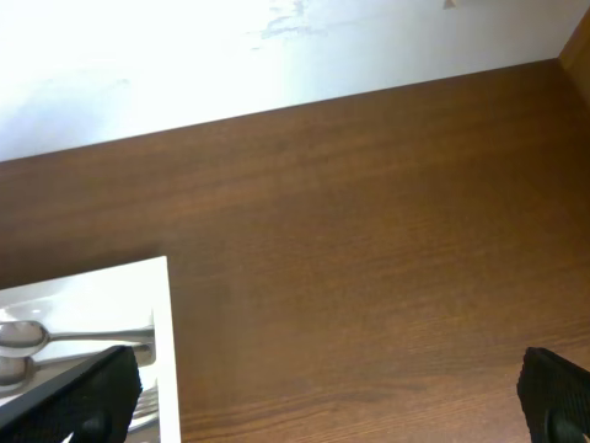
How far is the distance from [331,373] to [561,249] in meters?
0.33

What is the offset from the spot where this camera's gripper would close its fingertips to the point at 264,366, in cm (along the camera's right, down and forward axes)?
(-4.0, 12.6, 35.3)

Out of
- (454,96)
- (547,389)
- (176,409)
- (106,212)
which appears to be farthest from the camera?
(454,96)

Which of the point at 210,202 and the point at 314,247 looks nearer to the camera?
the point at 314,247

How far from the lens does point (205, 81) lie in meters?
0.53

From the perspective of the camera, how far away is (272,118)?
1.956 ft

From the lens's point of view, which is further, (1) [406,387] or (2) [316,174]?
(2) [316,174]

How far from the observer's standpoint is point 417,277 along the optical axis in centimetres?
47.6

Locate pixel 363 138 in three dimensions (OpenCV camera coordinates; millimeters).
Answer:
(99, -120, 570)

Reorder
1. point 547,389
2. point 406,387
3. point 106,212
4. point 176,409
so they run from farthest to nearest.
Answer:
point 106,212
point 406,387
point 176,409
point 547,389

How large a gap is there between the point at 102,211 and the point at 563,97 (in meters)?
0.69

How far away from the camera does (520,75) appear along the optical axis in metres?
0.60

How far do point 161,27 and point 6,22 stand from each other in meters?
0.15

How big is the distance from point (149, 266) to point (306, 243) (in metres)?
0.18

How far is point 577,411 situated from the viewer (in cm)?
7.0

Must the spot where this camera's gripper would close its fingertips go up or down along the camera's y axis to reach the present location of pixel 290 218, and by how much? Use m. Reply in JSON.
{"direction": "up", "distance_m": 0.039}

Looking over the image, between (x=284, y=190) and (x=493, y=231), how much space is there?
278 millimetres

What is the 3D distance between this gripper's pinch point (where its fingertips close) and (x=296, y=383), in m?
0.37

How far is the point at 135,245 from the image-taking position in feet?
1.72

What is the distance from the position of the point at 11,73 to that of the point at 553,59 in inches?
29.86

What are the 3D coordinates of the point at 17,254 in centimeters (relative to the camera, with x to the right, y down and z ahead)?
(-35.1, 4.1, 53.1)

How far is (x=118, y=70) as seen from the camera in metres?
0.49

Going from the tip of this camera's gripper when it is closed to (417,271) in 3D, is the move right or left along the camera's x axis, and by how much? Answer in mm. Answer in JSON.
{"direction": "right", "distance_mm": 143}

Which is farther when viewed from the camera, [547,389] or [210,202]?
[210,202]

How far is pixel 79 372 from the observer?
80 mm

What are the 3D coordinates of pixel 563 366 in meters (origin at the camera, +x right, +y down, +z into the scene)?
(0.054, 0.029, 0.076)

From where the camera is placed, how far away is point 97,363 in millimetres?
84
